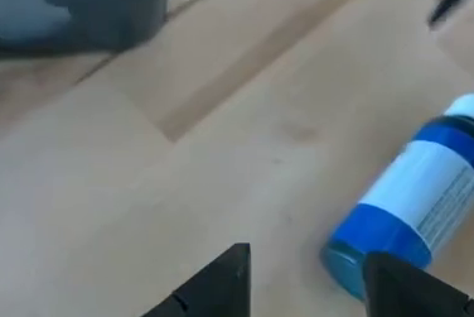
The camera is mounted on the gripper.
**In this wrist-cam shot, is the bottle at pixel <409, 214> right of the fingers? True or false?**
True

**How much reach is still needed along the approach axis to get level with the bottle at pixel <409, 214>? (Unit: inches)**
1.4 inches

